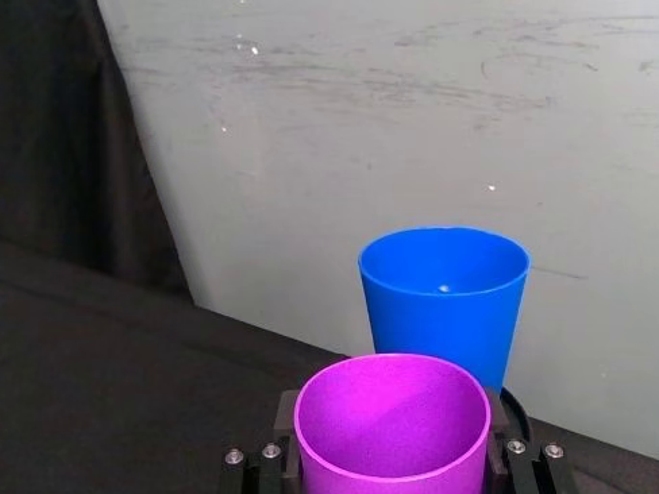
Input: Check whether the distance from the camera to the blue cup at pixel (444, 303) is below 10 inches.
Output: Yes
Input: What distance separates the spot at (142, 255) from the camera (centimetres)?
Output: Roughly 89.7 centimetres
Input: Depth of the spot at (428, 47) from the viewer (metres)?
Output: Roughly 0.540 metres
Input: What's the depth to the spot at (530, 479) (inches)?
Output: Roughly 5.1 inches
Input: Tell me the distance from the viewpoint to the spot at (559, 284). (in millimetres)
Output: Roughly 578 millimetres
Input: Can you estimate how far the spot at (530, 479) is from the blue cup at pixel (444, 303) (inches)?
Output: Roughly 2.8 inches
